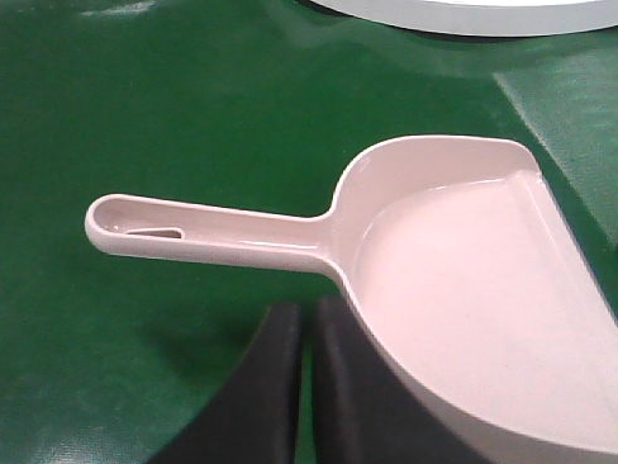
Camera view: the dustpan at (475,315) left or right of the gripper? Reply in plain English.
The dustpan at (475,315) lies to the gripper's right.

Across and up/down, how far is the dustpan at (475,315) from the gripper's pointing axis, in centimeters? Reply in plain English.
The in-plane displacement from the gripper axis to the dustpan at (475,315) amounts to 10.3 centimeters right and 13.2 centimeters down.

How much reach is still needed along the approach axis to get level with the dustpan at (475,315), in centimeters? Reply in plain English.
The gripper's remaining advance to be level with the dustpan at (475,315) is 20.7 centimeters.

